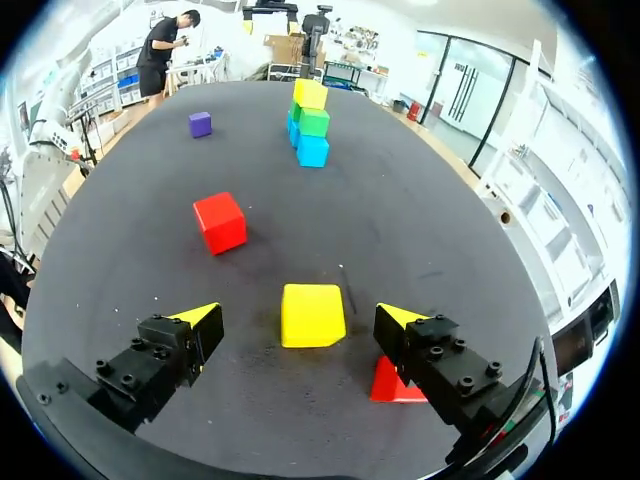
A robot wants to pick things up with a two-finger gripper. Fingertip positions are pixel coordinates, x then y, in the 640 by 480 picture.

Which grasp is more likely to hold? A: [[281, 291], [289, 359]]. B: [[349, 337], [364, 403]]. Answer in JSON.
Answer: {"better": "A", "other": "finger_hits_object"}

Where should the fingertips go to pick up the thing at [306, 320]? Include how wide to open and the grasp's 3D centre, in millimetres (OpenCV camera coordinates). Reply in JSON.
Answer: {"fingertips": [[264, 321], [350, 323]], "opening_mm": 53, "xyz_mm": [1, 54, 119]}

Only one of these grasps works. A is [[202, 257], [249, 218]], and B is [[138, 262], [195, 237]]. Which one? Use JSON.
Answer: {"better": "A", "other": "misses"}

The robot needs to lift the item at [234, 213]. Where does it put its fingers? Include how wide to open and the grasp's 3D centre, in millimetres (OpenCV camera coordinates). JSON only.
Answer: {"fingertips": [[191, 243], [251, 218]], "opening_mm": 52, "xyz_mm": [-66, -2, 154]}

